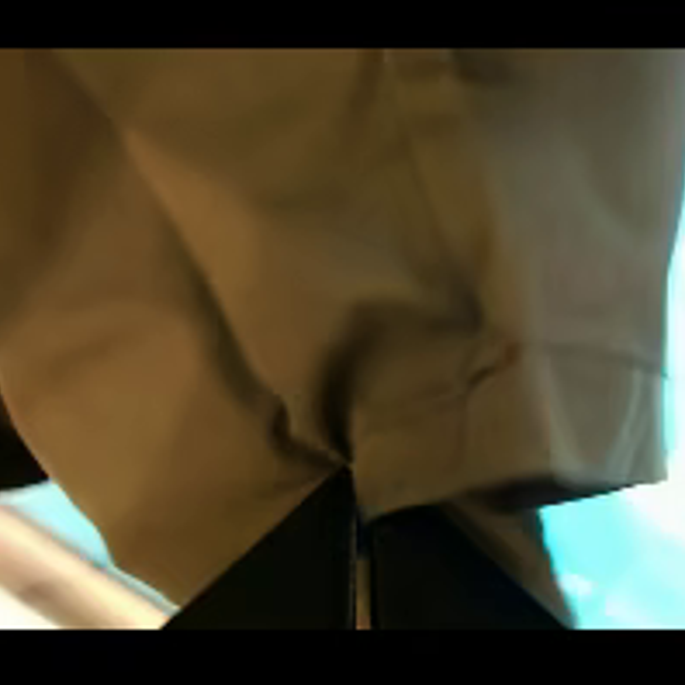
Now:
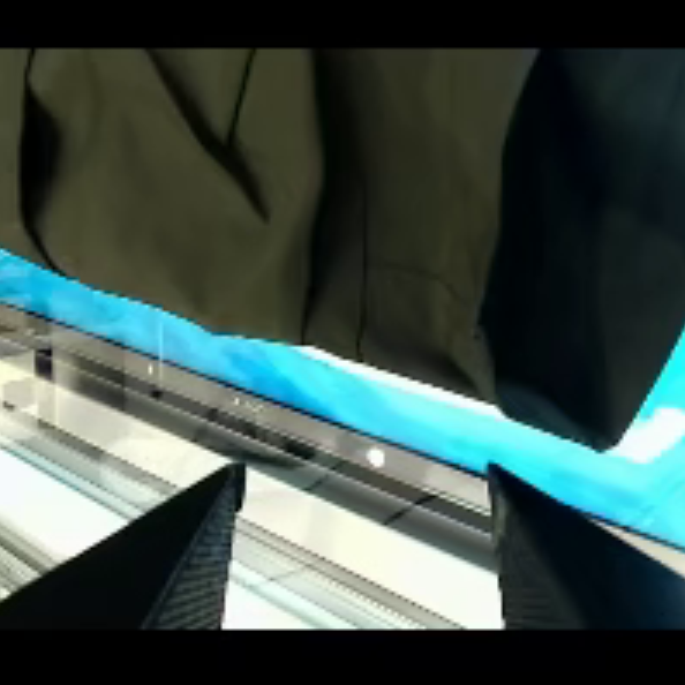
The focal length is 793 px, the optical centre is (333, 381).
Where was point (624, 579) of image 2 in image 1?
on the gripper
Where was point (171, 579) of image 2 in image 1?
on the gripper
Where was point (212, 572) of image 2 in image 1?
on the gripper
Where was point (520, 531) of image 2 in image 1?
on the gripper
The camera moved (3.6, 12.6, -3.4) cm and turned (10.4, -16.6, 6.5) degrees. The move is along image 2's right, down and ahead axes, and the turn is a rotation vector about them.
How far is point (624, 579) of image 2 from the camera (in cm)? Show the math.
Same point in image 1: it moves with the camera, so can't triangulate
Estimated depth ≈ 11.4 cm
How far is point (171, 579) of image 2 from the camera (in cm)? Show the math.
Same point in image 1: it moves with the camera, so can't triangulate
Estimated depth ≈ 12.2 cm
